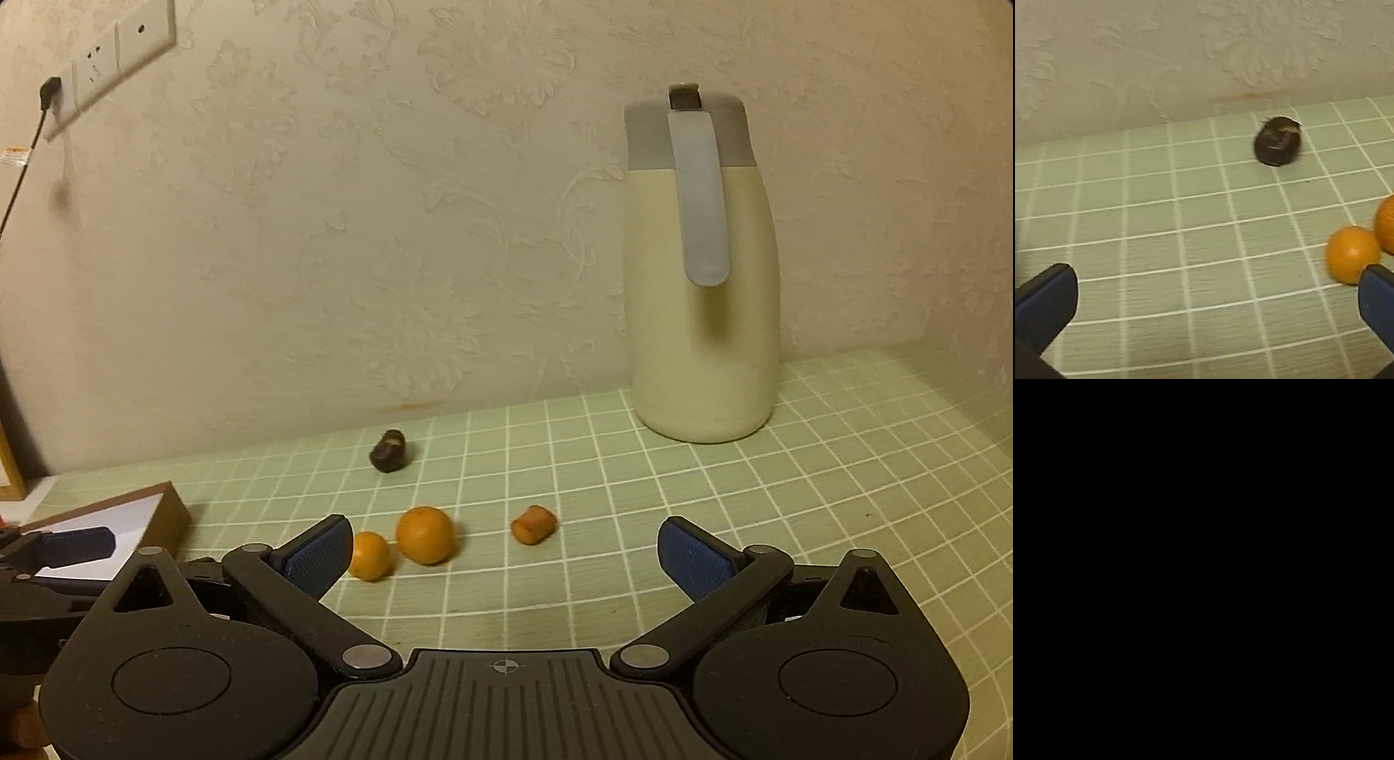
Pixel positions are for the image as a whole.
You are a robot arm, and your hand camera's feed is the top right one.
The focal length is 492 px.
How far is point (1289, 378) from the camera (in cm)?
22.4
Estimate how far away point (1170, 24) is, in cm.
41.7
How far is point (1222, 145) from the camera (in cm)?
40.4
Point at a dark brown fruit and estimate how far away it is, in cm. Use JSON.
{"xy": [1279, 140], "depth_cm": 36.7}
